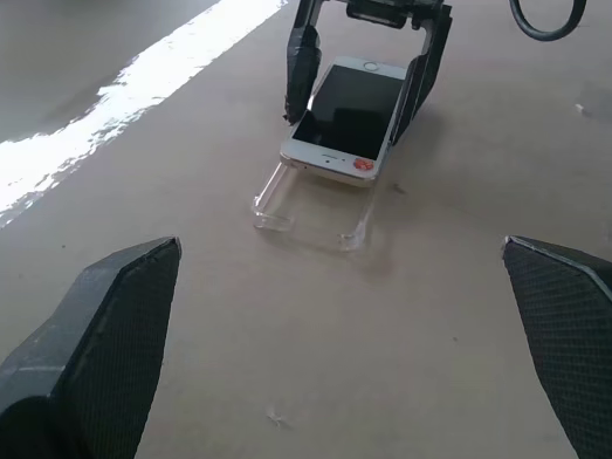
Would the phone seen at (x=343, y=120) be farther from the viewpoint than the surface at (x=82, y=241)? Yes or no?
Yes
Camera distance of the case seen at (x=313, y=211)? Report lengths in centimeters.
23.2 cm
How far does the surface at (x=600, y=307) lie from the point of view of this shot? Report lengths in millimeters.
70 mm
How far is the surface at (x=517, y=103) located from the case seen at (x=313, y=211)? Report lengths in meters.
0.170 m
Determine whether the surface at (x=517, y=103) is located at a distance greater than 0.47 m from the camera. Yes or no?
No
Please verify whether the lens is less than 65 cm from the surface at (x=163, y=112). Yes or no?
Yes
